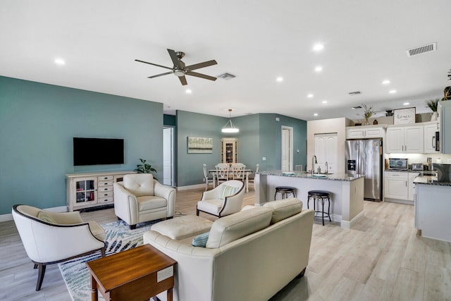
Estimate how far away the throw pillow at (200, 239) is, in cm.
175.9
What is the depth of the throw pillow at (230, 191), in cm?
438.7
